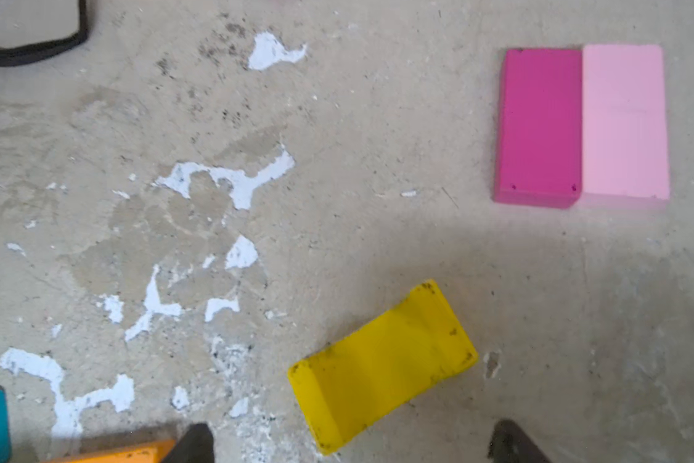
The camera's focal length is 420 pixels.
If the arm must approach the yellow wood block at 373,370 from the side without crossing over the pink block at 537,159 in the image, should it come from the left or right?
Left.
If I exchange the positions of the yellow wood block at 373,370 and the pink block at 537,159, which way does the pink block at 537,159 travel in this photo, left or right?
Left.
